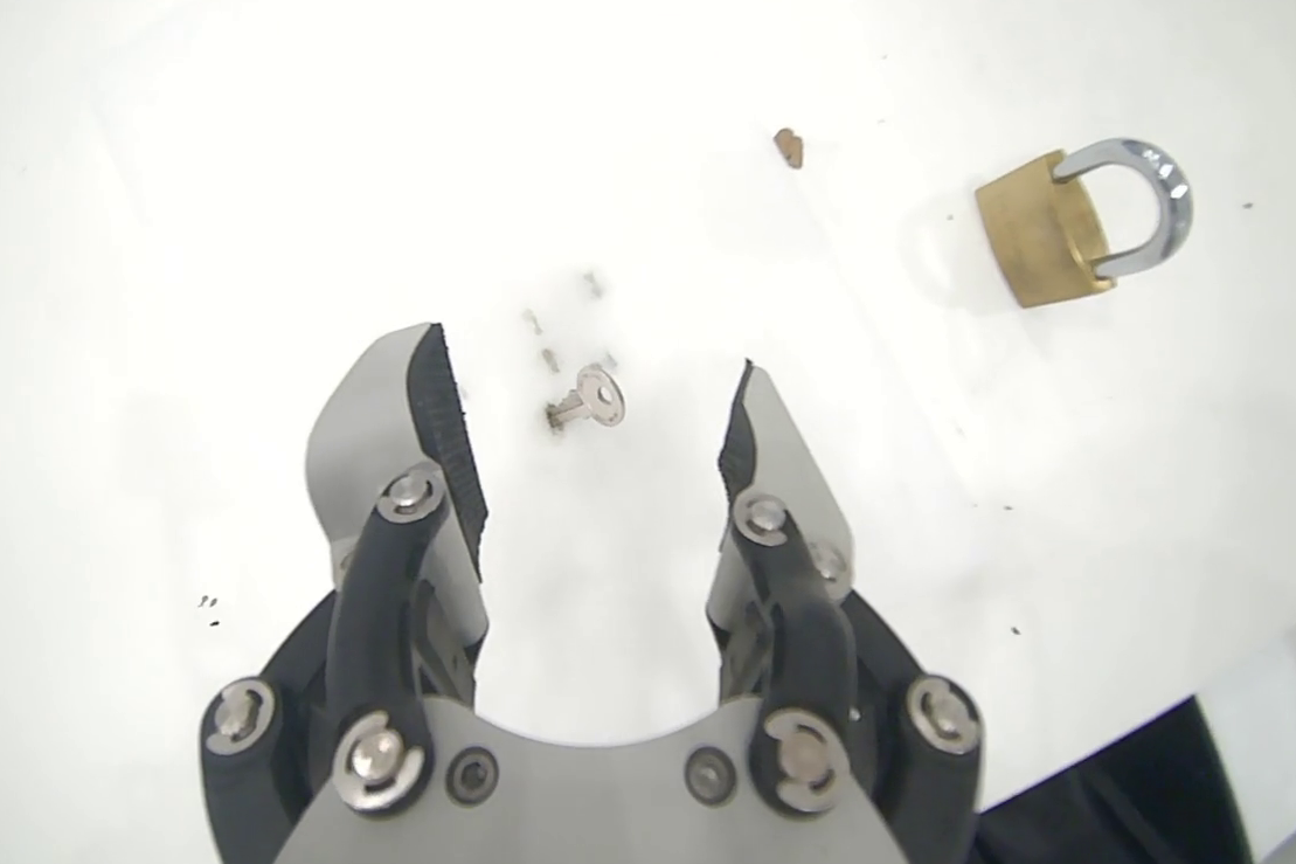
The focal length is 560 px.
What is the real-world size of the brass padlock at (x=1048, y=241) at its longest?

My estimate is 5.8 cm.

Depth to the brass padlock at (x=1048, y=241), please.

About 16.6 cm.

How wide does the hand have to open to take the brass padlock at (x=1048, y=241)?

Something like 4.1 cm.

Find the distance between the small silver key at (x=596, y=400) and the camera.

I'd say 18.0 cm.

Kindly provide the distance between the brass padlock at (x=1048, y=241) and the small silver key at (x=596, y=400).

I get 14.9 cm.

